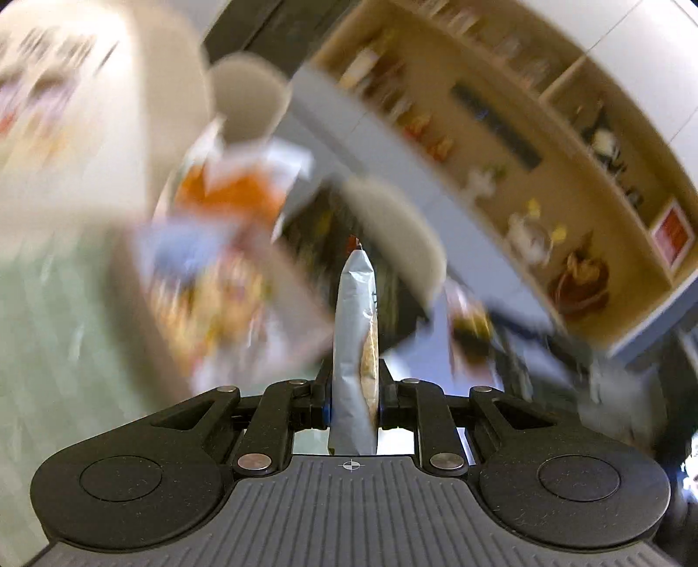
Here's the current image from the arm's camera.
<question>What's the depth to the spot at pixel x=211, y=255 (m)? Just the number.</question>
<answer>0.393</answer>
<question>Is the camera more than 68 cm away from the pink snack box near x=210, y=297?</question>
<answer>no</answer>
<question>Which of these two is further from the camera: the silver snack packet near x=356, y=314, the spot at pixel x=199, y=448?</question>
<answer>silver snack packet near x=356, y=314</answer>
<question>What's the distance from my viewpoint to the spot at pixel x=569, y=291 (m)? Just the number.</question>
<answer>1.112</answer>
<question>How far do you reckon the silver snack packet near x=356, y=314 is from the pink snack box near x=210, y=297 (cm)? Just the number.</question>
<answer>27.4</answer>
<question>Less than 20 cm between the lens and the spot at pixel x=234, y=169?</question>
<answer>no</answer>
